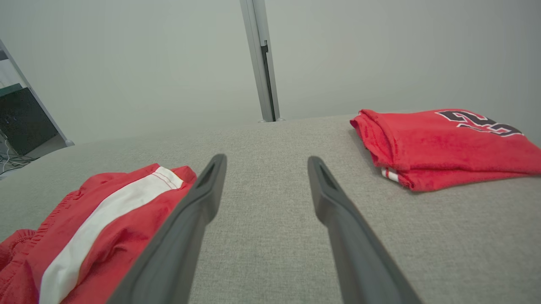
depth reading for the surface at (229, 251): 0.20m.
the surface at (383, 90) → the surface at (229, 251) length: 0.68m.
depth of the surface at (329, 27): 0.59m.
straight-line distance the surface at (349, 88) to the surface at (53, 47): 1.10m.
